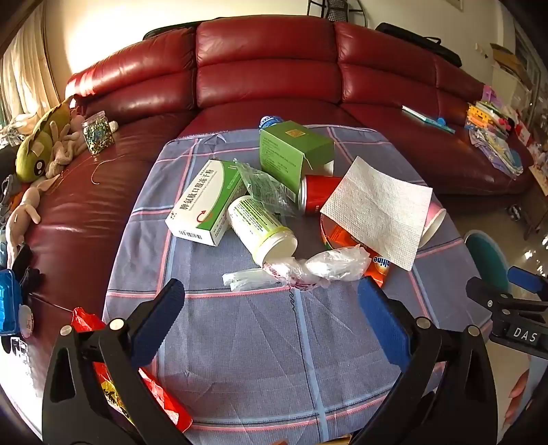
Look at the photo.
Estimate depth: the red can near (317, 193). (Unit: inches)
about 10.4 in
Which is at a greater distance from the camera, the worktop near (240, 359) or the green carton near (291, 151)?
the green carton
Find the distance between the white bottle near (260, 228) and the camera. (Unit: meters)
about 0.230 m
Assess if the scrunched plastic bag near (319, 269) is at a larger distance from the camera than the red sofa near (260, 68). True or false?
false
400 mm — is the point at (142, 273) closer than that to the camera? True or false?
true
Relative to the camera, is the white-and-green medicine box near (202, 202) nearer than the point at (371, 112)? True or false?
true
